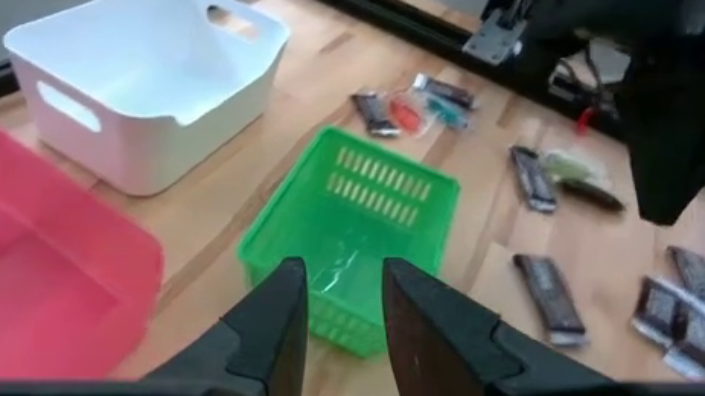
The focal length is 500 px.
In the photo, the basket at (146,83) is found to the left of the gripper.
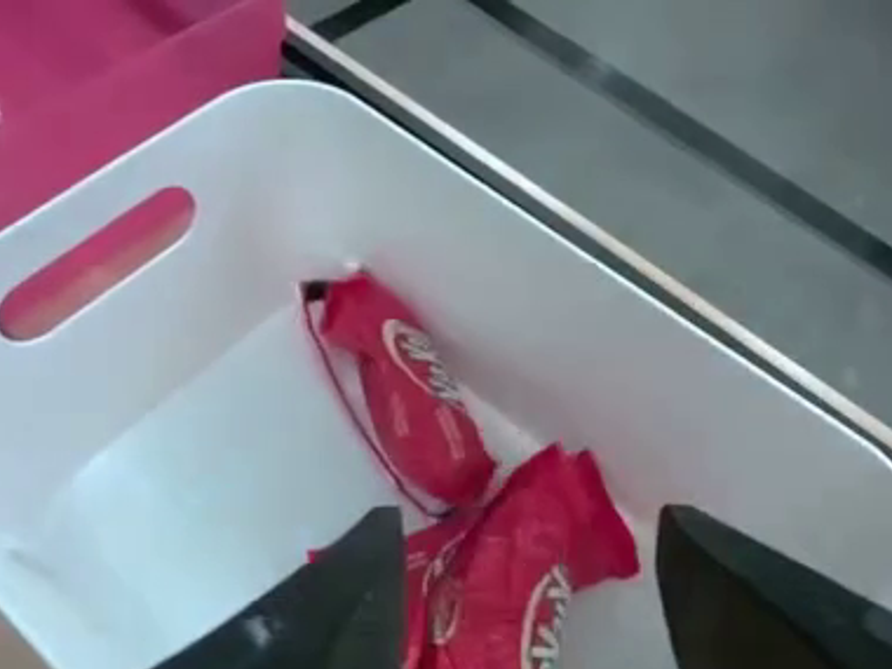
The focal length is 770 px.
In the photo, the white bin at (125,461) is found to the left of the gripper.
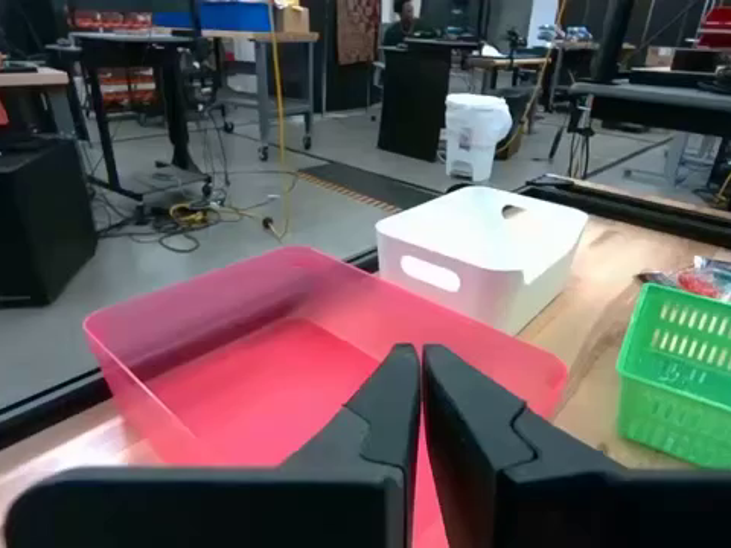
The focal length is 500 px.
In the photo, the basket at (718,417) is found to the right of the gripper.
